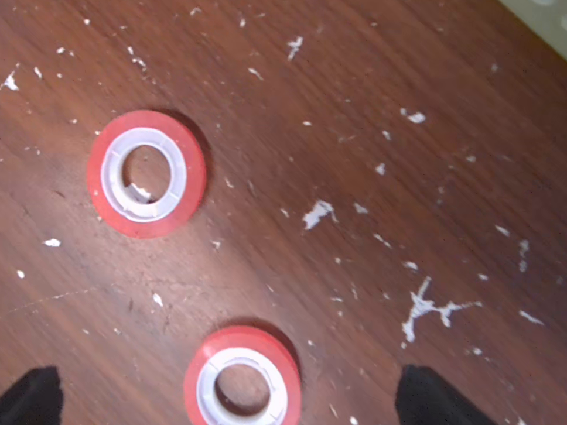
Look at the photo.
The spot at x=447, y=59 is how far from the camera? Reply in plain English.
Depth: 17.6 cm.
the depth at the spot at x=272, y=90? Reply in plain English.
The depth is 17.6 cm.
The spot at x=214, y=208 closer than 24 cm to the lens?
yes
